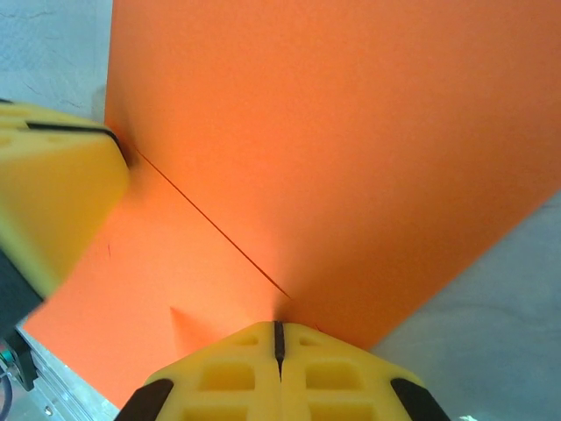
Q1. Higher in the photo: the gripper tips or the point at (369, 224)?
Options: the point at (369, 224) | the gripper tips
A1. the point at (369, 224)

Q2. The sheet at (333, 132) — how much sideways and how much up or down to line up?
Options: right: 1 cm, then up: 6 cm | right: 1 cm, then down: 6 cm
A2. right: 1 cm, then up: 6 cm

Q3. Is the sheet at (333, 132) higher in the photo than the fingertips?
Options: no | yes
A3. yes

